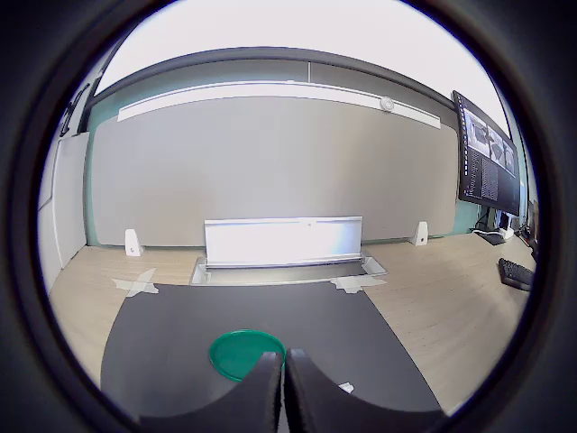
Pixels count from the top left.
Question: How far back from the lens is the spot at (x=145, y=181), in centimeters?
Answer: 43.1 cm

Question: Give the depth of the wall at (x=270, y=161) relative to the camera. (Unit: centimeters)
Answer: 46.9 cm

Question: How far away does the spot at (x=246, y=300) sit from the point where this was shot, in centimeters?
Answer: 35.3 cm

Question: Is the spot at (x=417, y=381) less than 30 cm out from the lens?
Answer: Yes

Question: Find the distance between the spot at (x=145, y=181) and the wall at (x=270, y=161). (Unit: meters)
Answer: 0.266 m

